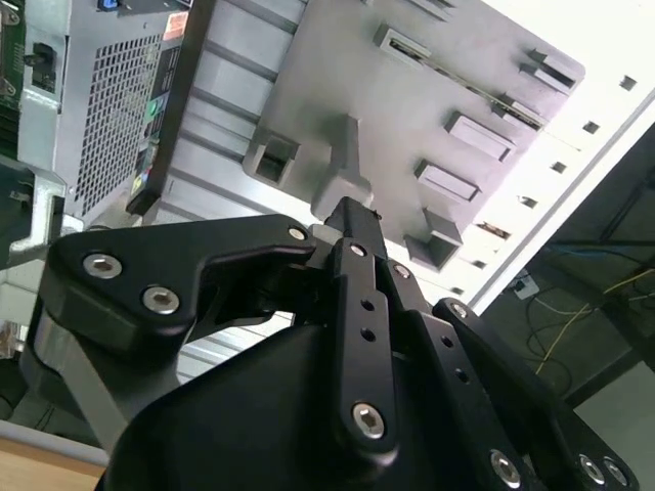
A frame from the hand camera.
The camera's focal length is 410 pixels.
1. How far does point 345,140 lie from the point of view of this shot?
Roughly 28.8 centimeters from the viewpoint.
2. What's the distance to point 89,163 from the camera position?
Looks like 23.9 centimeters.
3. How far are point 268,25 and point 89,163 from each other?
Just about 17.0 centimeters.
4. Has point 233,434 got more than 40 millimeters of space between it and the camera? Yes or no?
yes
